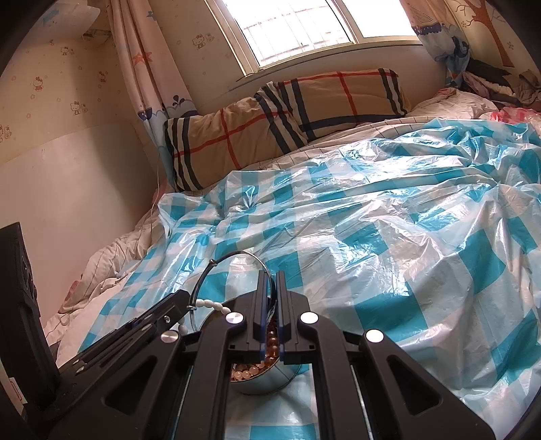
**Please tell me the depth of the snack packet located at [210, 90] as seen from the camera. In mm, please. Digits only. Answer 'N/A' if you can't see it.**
N/A

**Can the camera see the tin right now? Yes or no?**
yes

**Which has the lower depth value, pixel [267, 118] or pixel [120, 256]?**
pixel [120, 256]

